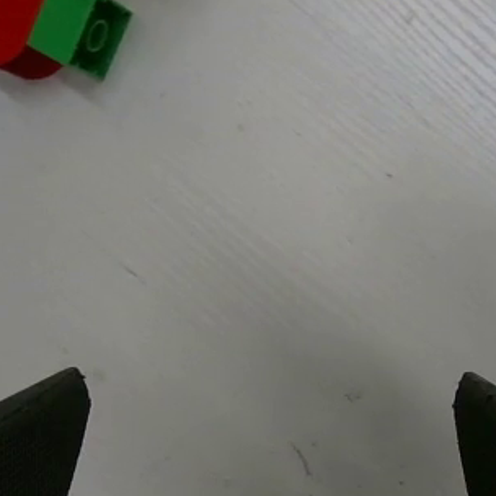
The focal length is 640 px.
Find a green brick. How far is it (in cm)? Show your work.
Pixel: (79, 26)
Endpoints: (41, 7), (120, 41)
Span in pixels = √((120 − 41)² + (41 − 7)²) = 86 px
Real span ≈ 3.4 cm
Distance from the camera = focal length × real span ÷ span in pixels = 640 × 3.4 ÷ 86 = 25.3 cm
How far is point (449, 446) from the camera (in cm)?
28.1
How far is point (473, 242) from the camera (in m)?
0.264
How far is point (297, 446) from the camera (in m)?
0.292
